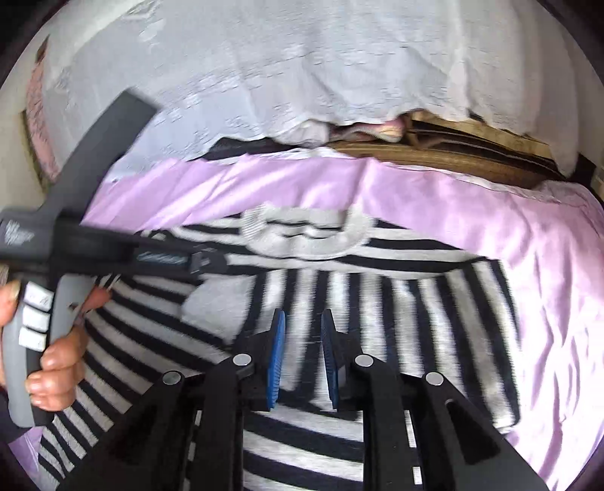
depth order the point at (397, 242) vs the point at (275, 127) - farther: The point at (275, 127).
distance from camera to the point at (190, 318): 19.3 cm.
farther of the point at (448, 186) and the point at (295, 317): The point at (448, 186).
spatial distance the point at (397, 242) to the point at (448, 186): 15.2 cm.
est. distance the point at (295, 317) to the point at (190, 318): 9.9 cm.
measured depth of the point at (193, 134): 49.1 cm.
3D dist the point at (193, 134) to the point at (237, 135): 13.0 cm.
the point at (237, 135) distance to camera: 48.6 cm.
